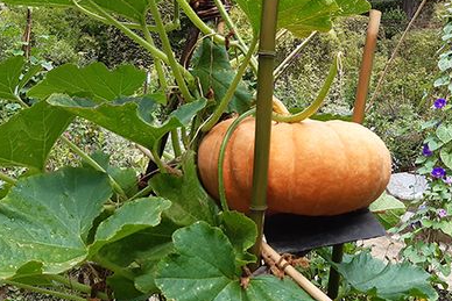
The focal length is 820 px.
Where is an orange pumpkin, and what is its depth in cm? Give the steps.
Pixel: (301, 166)
Edge pixels: (198, 162), (389, 171)
Apparent span = sqrt((389 - 198)^2 + (171 - 162)^2) = 191 px
Physical span ≈ 34.6 cm
Distance from the camera = focal length * physical span / apparent span = 820 * 34.6 / 191 = 148.5 cm
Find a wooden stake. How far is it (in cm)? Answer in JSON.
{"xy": [306, 286], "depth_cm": 138.3}
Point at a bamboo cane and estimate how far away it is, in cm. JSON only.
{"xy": [339, 246], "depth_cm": 164.2}
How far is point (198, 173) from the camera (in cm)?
151.6
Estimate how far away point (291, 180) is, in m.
1.46
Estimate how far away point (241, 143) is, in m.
1.46
